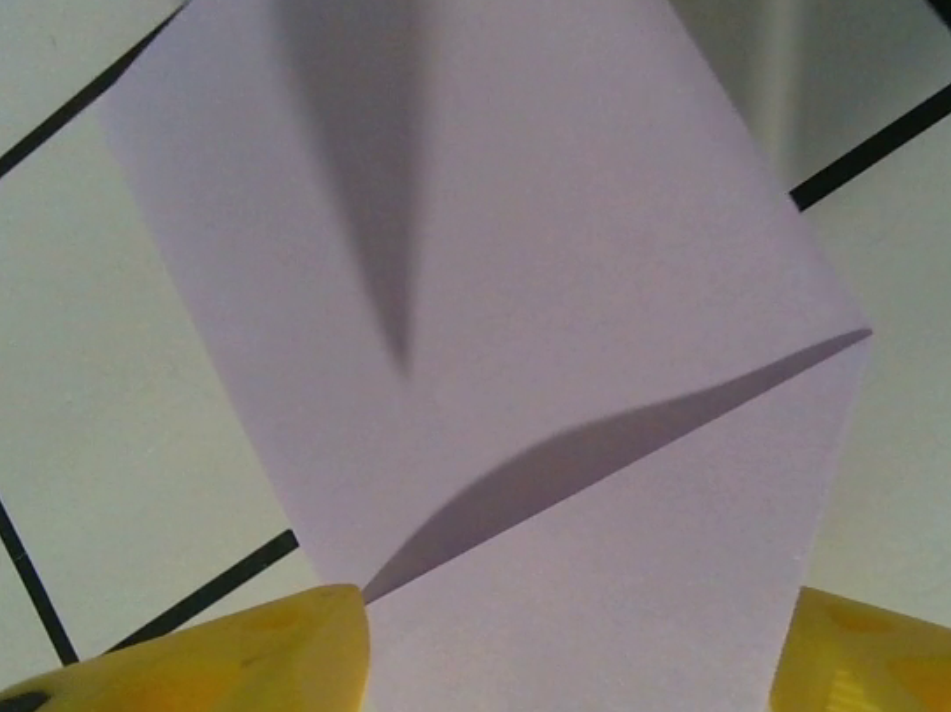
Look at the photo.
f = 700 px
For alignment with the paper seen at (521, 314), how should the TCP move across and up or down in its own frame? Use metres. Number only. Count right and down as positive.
(-0.007, -0.028)
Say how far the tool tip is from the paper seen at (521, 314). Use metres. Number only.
0.050
